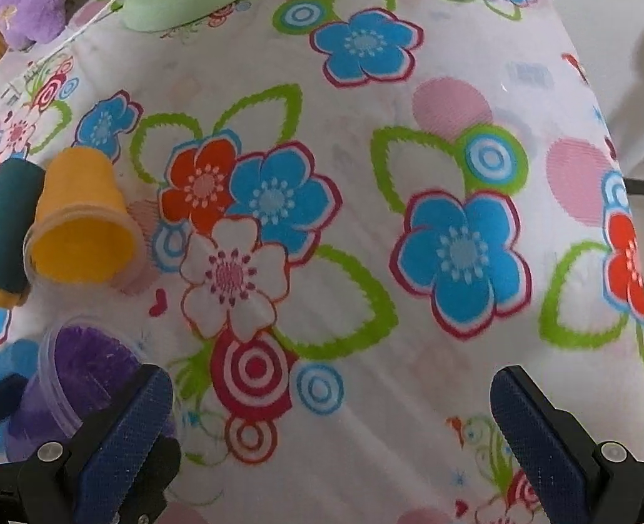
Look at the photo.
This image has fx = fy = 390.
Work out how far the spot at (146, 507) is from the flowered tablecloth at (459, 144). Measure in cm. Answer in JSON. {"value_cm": 24.1}
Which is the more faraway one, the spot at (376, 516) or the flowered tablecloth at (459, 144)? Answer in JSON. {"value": "flowered tablecloth at (459, 144)"}
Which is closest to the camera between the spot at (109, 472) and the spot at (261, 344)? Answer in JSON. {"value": "spot at (109, 472)"}
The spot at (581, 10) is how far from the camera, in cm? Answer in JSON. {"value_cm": 37.5}
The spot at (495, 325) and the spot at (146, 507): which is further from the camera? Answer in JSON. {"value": "spot at (495, 325)"}
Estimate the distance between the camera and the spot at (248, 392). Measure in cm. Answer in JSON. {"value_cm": 19.7}
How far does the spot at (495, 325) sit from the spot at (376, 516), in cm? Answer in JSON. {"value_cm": 12.0}
